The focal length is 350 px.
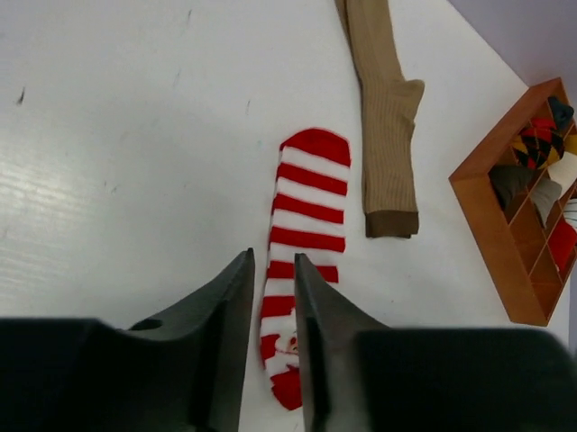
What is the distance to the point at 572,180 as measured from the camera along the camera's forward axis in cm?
57.1

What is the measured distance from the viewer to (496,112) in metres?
0.57

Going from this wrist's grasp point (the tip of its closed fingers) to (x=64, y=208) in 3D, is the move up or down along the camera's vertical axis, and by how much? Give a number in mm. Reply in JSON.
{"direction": "up", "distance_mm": 24}

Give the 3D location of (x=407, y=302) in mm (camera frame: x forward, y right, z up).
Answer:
(414, 141, -100)

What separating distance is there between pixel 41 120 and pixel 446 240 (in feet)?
1.48

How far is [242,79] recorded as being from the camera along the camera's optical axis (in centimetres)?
31.6

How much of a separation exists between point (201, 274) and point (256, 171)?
0.10 m

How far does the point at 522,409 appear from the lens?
2.9cm

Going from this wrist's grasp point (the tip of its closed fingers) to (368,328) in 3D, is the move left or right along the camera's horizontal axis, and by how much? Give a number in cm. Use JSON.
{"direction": "right", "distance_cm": 2.3}

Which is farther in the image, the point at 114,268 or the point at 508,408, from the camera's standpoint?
the point at 114,268

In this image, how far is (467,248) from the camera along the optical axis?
0.49 meters

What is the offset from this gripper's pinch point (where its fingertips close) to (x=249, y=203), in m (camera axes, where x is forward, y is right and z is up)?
(0.160, -0.027, 0.030)

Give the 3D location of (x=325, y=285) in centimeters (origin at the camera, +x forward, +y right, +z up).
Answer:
(10.3, 1.1, -2.0)

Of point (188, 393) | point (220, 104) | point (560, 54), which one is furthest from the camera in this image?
point (560, 54)

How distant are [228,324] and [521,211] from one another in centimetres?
55.8

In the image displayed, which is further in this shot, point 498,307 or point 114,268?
point 498,307

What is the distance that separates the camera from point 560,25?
52.1cm

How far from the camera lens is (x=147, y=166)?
26.5 cm

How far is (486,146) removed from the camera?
50.5cm

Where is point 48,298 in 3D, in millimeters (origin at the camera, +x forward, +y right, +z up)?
(225, -154, -52)

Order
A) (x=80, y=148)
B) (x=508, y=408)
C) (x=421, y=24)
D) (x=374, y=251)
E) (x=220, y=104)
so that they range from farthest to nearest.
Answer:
(x=421, y=24) > (x=374, y=251) > (x=220, y=104) > (x=80, y=148) > (x=508, y=408)

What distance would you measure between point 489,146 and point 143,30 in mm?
464

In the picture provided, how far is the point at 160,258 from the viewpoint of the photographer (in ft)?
0.87

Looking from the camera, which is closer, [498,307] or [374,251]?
[374,251]

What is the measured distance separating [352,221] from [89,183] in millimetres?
246

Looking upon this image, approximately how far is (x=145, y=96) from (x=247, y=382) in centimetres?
24.6

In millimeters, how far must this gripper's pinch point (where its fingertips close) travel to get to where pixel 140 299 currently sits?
152
